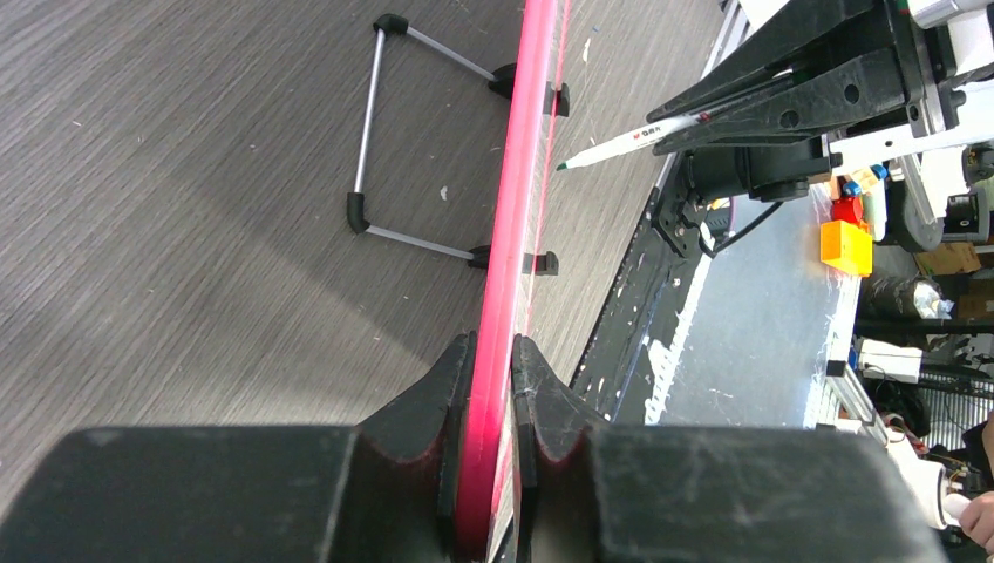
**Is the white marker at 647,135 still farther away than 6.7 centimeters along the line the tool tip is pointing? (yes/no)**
Yes.

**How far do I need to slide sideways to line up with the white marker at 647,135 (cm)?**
right by 8.5

